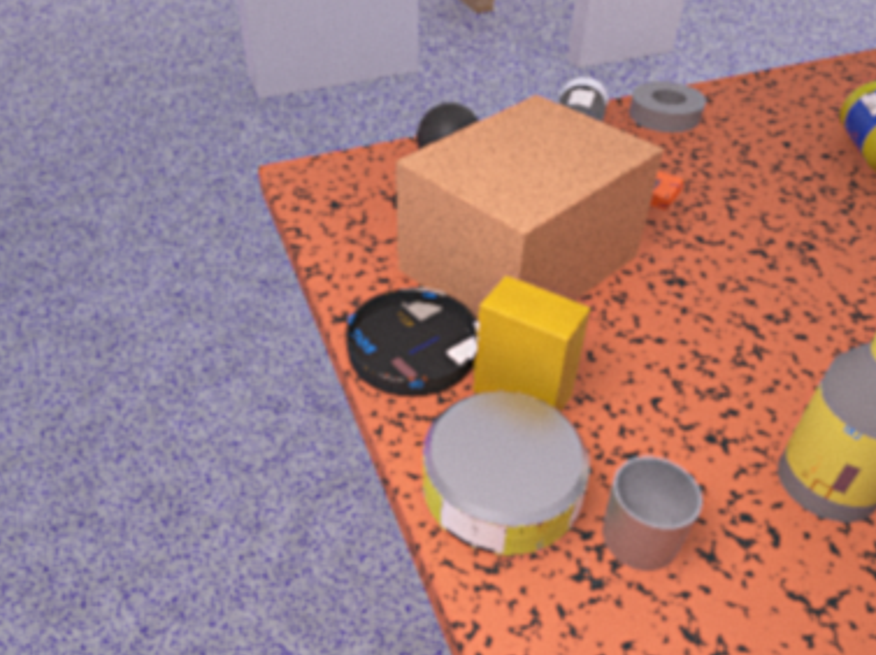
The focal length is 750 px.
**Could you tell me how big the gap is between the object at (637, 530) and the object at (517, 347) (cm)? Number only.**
5.9

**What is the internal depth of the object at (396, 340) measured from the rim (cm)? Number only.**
1.2

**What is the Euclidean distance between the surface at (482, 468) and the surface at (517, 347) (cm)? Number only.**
7.4

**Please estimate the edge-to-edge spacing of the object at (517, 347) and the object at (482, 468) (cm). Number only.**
1.0

